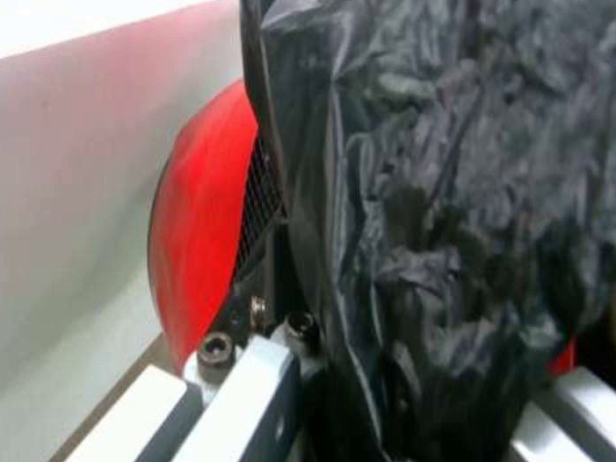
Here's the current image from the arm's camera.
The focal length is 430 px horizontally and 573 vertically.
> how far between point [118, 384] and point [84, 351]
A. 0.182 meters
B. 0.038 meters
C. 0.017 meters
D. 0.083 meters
A
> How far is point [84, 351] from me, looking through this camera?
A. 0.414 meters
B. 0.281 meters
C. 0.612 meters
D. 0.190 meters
A
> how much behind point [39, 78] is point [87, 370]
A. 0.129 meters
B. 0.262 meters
B
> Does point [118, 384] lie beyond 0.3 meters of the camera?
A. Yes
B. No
A
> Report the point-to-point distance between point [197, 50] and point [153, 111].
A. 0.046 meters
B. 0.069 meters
A
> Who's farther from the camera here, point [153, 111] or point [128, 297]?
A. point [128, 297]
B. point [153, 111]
A
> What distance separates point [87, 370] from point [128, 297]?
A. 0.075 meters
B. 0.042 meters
A
